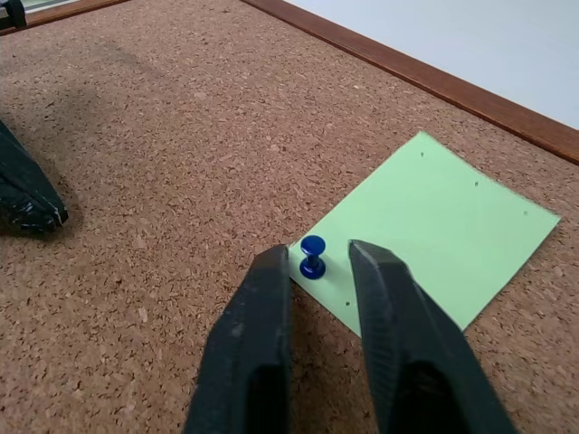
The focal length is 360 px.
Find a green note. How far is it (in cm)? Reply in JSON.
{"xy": [435, 221], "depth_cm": 11.5}
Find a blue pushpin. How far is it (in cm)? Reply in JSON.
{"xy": [313, 258], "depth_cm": 9.9}
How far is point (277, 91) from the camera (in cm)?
16.7
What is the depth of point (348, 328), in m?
0.09
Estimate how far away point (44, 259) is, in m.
0.11
